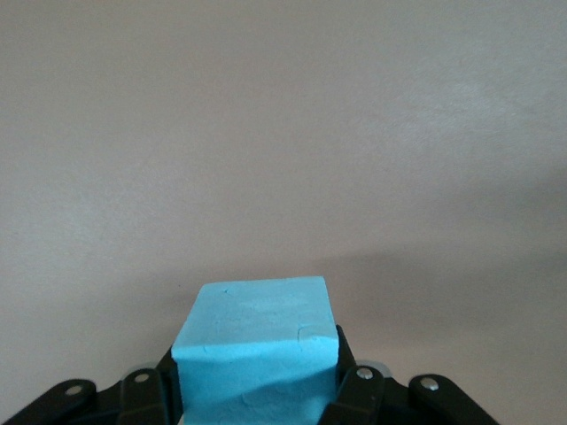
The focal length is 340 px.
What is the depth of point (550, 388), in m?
0.256
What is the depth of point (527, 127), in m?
0.253
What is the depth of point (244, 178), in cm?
27.5
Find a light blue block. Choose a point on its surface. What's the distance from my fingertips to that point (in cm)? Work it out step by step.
Where the fingertips would meet: at (262, 338), depth ≈ 16.4 cm
Light blue block: at (254, 350), depth ≈ 11.4 cm
Forward = object depth - fingertip depth = 11.4 - 16.4 = -5.0 cm
Right of the fingertips ≈ 0.1 cm
Down from the fingertips ≈ -1.4 cm
Straight-line distance = √(forward² + right² + down²) = √((-5.0)² + 0.1² + (-1.4)²) = 5.2 cm
